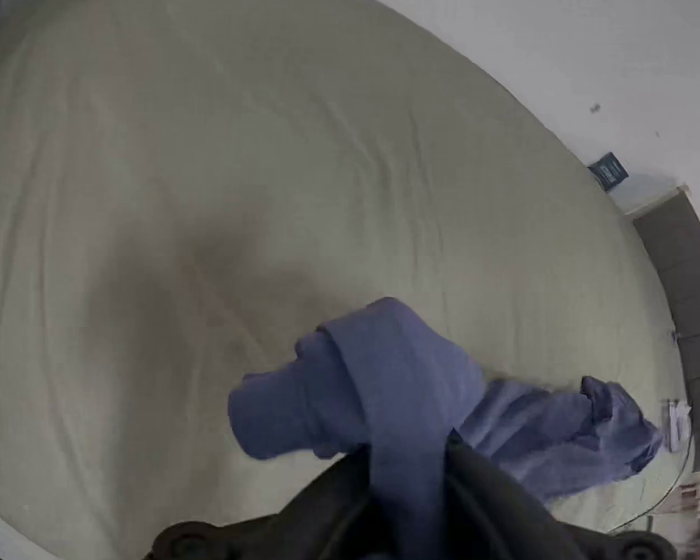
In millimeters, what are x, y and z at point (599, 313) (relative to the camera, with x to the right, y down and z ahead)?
(456, 60, 452)

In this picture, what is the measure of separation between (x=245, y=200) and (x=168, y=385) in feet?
0.490

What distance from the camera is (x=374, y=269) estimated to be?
0.273 m

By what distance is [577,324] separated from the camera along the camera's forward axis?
39.6 centimetres

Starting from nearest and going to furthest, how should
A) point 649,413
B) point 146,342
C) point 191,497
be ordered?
point 191,497, point 146,342, point 649,413

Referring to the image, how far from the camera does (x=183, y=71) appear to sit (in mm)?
264

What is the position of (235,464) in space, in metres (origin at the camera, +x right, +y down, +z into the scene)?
(-0.079, 0.115, 0.174)

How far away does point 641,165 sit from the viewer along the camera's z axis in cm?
85.0

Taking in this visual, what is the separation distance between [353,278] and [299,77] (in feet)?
0.870

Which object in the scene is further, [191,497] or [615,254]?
[615,254]

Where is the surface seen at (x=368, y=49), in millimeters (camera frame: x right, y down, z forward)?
(10, -394, 450)

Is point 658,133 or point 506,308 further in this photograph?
point 658,133

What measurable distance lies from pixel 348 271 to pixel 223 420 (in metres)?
0.148

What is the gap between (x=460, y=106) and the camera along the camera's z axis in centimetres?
51.2

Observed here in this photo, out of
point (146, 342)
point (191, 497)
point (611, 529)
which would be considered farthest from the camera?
point (611, 529)

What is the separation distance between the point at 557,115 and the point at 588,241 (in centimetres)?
60.6

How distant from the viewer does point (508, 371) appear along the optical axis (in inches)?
11.54

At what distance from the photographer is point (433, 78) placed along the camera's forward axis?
519 millimetres

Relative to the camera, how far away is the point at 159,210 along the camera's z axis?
21.3cm

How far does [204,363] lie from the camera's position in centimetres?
19.2

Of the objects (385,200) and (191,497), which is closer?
(191,497)

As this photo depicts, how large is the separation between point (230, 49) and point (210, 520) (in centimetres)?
45.3

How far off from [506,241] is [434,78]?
1.238ft
